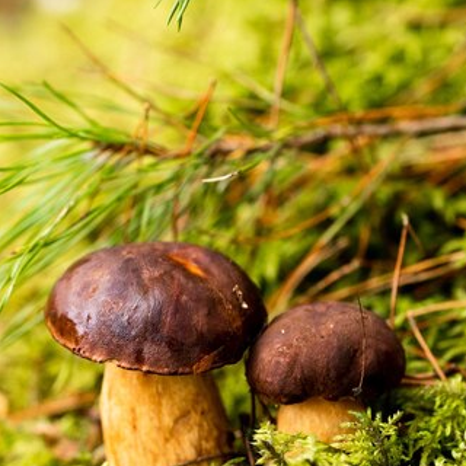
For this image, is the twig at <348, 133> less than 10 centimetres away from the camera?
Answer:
no
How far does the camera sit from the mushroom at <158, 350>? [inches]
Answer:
Estimated at 10.2 inches.
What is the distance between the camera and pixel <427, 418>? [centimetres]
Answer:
It's 27.5 centimetres away.
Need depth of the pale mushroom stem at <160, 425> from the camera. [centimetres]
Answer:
Around 28.7 centimetres.
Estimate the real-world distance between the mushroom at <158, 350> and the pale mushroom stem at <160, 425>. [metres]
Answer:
Straight line: 0.035 metres.
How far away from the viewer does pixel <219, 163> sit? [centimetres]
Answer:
31.2 centimetres or so.
